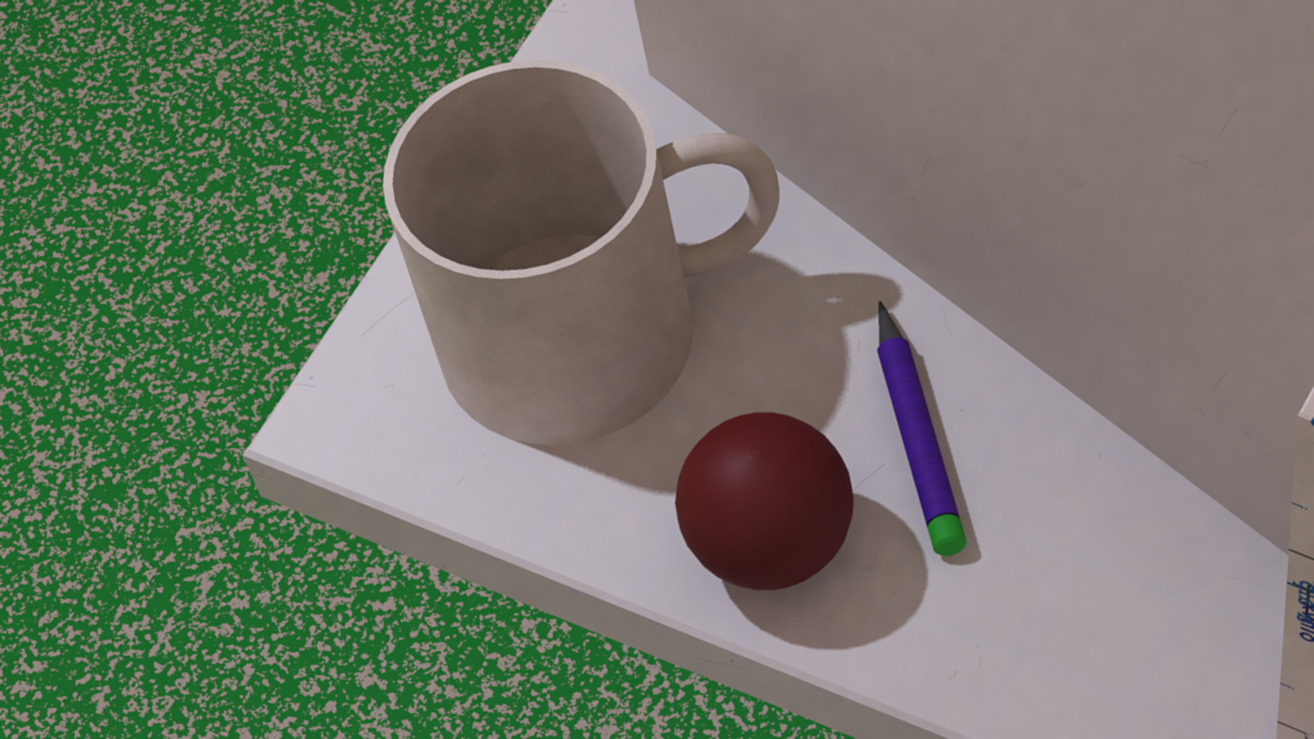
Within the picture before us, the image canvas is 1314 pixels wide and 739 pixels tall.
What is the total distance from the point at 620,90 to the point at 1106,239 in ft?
0.54

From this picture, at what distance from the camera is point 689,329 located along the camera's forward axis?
1033mm

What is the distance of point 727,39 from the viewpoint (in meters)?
1.03

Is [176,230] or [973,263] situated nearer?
[973,263]

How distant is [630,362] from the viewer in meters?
1.00

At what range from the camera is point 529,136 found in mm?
1021

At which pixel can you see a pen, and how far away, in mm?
(919, 439), 992 mm

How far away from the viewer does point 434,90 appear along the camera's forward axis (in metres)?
2.03

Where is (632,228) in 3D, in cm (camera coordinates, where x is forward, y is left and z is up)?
(95.5, 0.8, 4.3)

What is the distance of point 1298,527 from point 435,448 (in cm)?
31.8

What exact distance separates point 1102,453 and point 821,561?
0.10 m

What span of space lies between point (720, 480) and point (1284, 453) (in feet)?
0.55

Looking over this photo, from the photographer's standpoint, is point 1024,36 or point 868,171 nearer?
point 1024,36

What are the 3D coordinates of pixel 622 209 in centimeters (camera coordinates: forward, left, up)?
(104.2, 1.1, 5.4)

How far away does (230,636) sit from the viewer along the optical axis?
1811mm

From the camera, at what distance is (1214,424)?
3.094ft

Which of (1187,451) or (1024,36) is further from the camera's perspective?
(1187,451)

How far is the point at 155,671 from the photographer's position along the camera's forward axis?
180.4 centimetres
